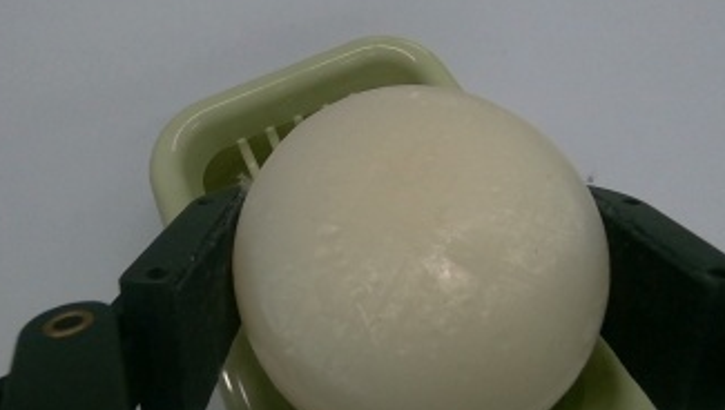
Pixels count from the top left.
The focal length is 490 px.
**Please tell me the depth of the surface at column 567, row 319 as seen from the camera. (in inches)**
It's about 2.8 in away.

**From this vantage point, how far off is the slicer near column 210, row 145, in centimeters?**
The slicer near column 210, row 145 sits about 13.2 cm away.

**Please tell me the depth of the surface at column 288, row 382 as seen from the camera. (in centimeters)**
I'd say 7.0 cm.

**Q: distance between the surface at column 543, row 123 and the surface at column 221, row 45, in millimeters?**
Somewhere around 118 mm.

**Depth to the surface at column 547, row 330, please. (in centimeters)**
The depth is 7.0 cm.

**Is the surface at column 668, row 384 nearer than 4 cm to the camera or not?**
No.

